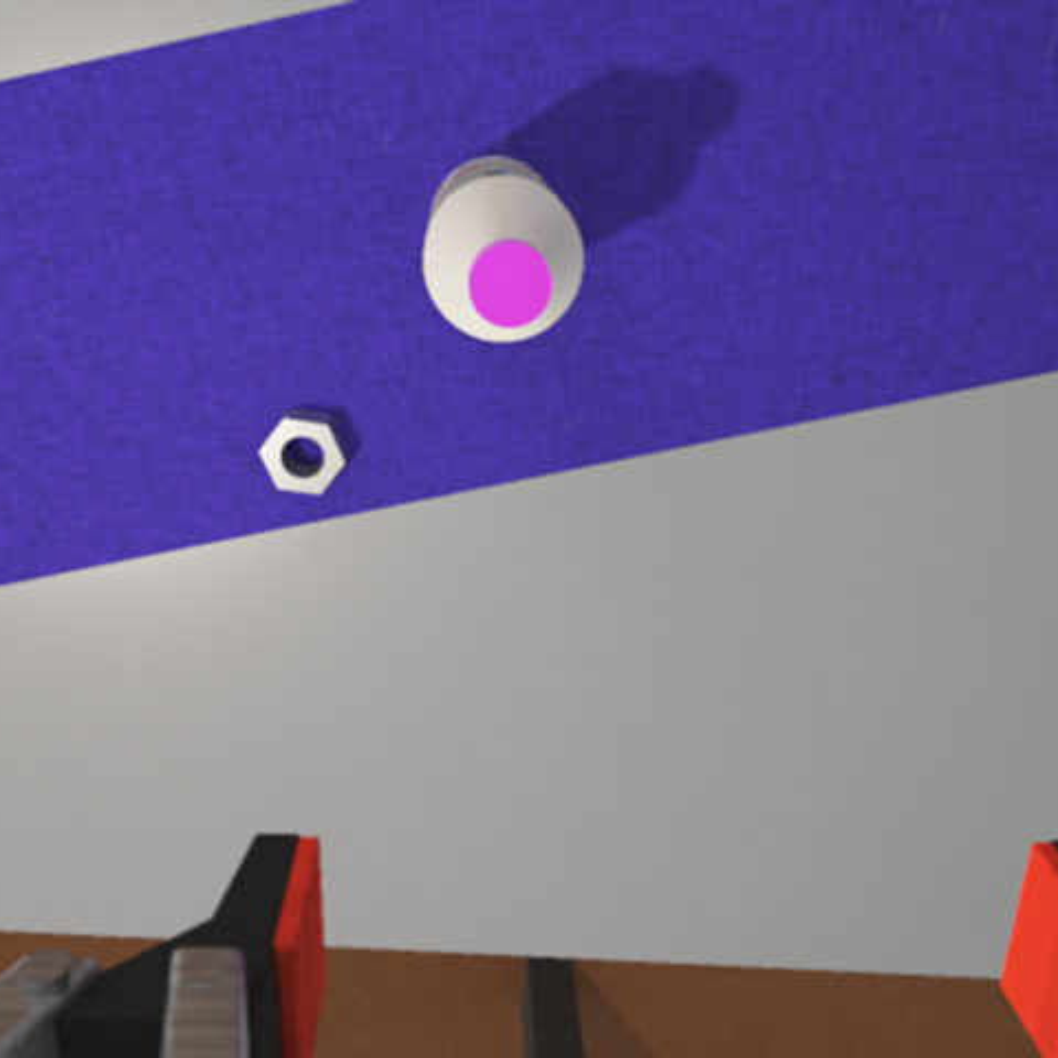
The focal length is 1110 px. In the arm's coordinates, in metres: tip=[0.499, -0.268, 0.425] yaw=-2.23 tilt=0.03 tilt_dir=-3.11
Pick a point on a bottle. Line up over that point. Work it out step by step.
Bottle: pixel (505, 265)
Going straight down, the gripper lands at: (520, 329)
Offset right in the image ≈ -0.008 m
Offset up in the image ≈ 0.032 m
Image right, in the arm's axes = (cos(yaw), sin(yaw)) = (cos(-2.23), sin(-2.23)) = (-0.612, -0.790)
Image up, in the arm's axes = (-sin(yaw), cos(yaw)) = (0.790, -0.612)
Move = offset right × image right + offset up × image up = -0.008 × (-0.612, -0.790) + 0.032 × (0.790, -0.612) = (0.030, -0.013) m
Goal = tip + move = (0.499, -0.268) + (0.030, -0.013) = (0.529, -0.281) m
Length of the move = √(0.030² + (-0.013)²) = 0.033 m
Lined up before the move (within 0.02 m)? 0.033 ≥ 0.02, so no
